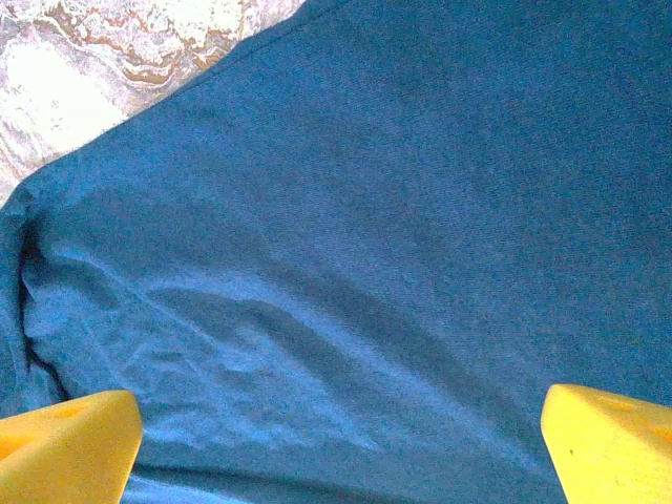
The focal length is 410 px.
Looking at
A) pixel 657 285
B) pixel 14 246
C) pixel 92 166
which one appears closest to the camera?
pixel 657 285

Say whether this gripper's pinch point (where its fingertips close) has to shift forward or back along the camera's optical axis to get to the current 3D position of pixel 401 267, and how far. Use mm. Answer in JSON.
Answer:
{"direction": "forward", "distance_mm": 58}

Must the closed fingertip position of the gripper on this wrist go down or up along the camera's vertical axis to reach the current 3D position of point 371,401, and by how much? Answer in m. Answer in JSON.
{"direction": "down", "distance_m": 0.030}

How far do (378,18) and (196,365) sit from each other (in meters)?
0.19

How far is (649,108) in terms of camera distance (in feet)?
0.34

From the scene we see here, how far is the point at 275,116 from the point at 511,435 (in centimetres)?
14.9

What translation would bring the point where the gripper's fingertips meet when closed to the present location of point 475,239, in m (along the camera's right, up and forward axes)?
(0.044, 0.040, 0.042)

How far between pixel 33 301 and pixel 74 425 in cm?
25.7

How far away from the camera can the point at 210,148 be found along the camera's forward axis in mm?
172

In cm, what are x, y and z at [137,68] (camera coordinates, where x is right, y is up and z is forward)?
(-8.9, 8.2, 18.1)

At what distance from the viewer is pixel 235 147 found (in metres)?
0.17

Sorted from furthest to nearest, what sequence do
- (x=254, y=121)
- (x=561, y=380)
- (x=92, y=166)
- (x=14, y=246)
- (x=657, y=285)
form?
(x=14, y=246) > (x=92, y=166) > (x=254, y=121) > (x=561, y=380) > (x=657, y=285)

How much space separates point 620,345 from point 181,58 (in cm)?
19.2

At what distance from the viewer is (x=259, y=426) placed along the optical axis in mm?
219

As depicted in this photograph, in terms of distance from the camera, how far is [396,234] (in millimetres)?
148

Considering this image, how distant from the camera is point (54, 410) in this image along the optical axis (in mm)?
81

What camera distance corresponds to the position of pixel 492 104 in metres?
0.12

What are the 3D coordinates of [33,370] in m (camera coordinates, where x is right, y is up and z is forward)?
(-0.228, -0.088, 0.304)

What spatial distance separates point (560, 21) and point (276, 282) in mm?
135

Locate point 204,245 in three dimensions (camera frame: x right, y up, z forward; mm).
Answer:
(-62, 3, 191)

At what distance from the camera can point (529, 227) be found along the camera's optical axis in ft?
0.41

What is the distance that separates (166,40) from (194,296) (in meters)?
0.12

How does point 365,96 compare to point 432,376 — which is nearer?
point 365,96

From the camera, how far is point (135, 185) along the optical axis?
0.20 meters

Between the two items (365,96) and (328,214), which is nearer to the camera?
(365,96)

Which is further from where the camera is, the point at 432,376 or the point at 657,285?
the point at 432,376

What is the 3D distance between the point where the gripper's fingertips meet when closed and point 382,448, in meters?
0.11
